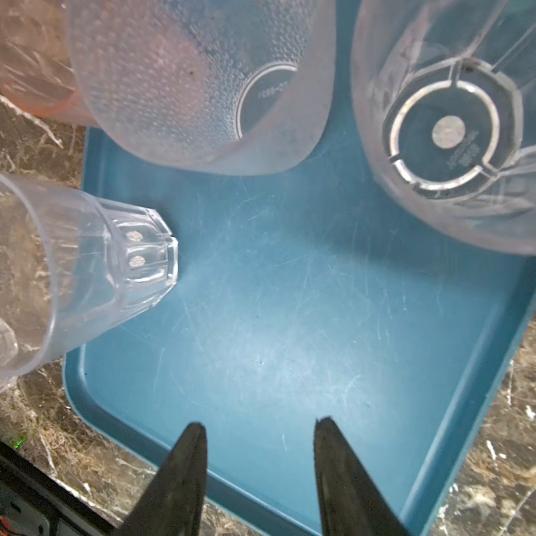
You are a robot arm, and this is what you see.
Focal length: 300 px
the tray seen at (328, 309) horizontal side vs hand: right
the tray seen at (328, 309) along-axis offset from fingertips (cm): 8
